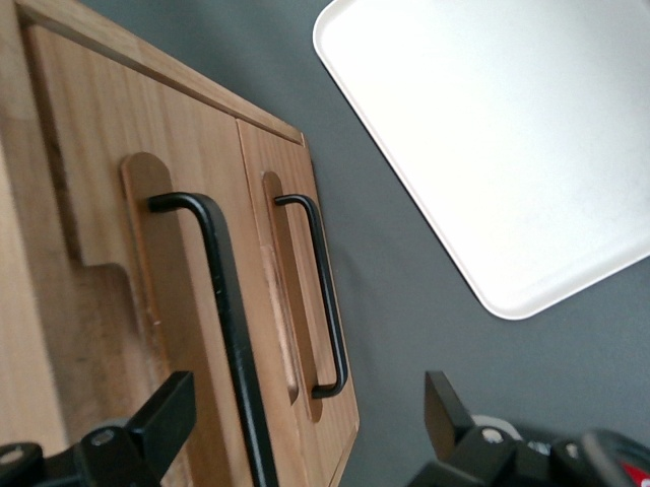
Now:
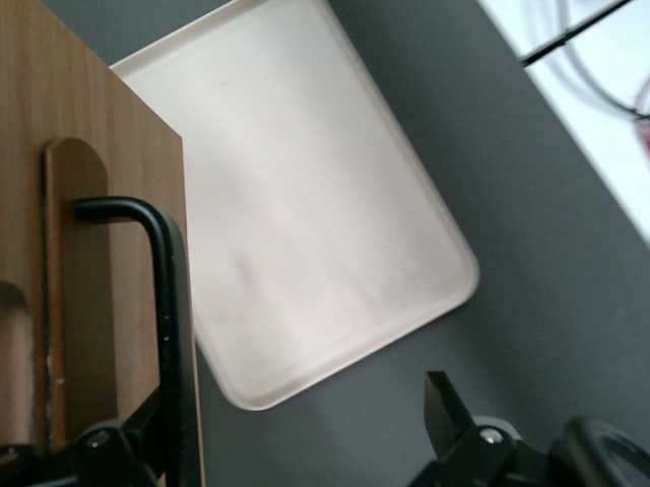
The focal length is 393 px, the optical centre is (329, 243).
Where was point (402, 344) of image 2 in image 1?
out of view
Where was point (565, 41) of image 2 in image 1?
out of view
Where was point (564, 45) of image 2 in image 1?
out of view
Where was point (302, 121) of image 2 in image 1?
[541, 22]
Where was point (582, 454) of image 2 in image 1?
on the gripper
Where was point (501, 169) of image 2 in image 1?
out of view
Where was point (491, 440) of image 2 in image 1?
on the gripper
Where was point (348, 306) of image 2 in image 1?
[608, 214]
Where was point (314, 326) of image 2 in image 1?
[570, 236]
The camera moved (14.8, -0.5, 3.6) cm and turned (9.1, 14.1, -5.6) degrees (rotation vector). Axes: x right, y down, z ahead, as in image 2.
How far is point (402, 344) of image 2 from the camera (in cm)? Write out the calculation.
Match in image 1: out of view, so can't triangulate
Estimated depth: about 38.0 cm
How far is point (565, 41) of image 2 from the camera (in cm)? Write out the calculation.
Match in image 1: out of view, so can't triangulate
Estimated depth: about 40.8 cm
